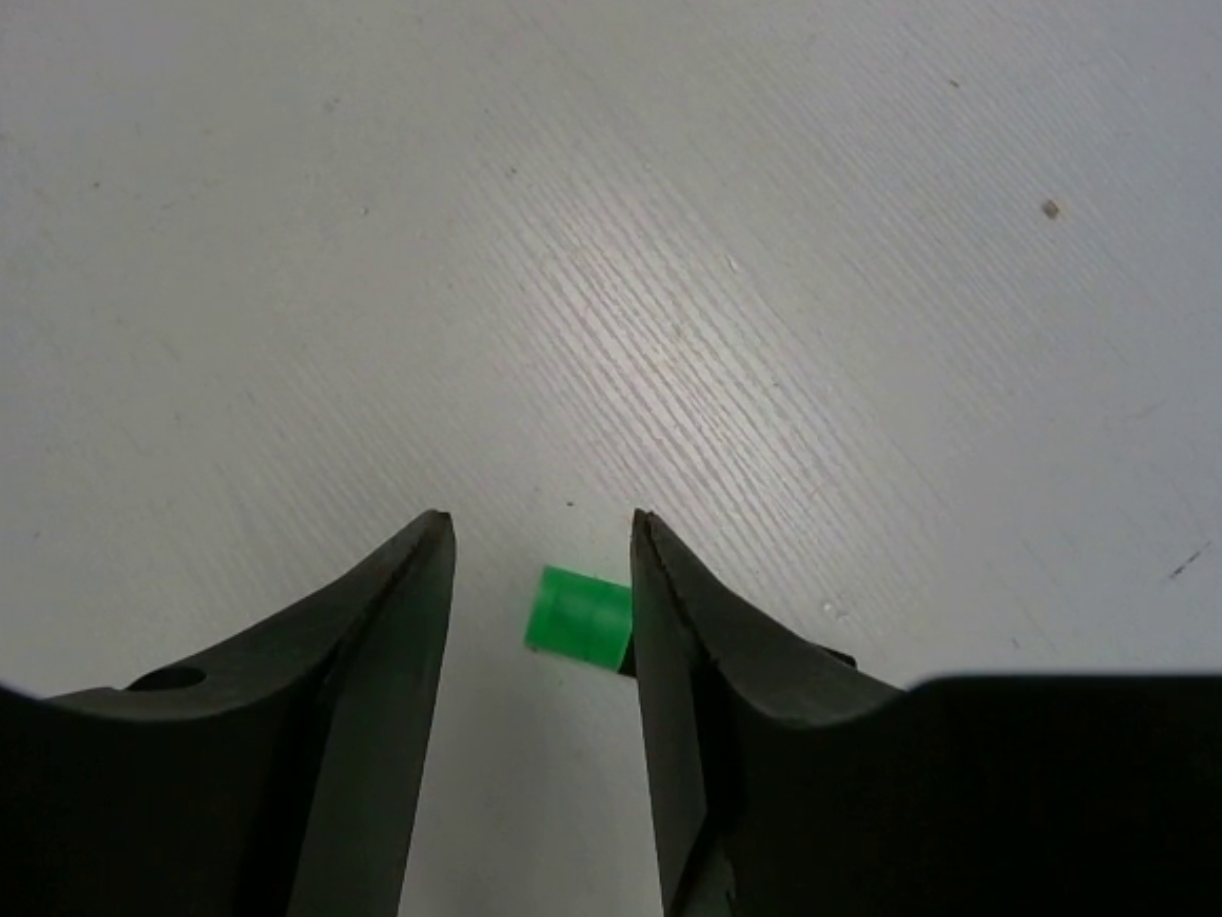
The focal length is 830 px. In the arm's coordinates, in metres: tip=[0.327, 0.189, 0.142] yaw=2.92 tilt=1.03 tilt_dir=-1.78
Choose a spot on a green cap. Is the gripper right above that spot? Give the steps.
Green cap: pixel (580, 612)
Where the gripper would land: (564, 543)
Gap right in the image ≈ 0.005 m
Gap up in the image ≈ -0.022 m
Image right, in the arm's axes = (cos(yaw), sin(yaw)) = (cos(2.92), sin(2.92)) = (-0.976, 0.220)
Image up, in the arm's axes = (-sin(yaw), cos(yaw)) = (-0.220, -0.976)
Move = gap right × image right + gap up × image up = 0.005 × (-0.976, 0.220) + (-0.022) × (-0.220, -0.976) = (0.000, 0.023) m
Target = tip + move = (0.327, 0.189) + (0.000, 0.023) = (0.327, 0.212) m
Distance to move = √(0.000² + 0.023²) = 0.023 m
Lined up (within 0.02 m)? 0.023 ≥ 0.02, so no
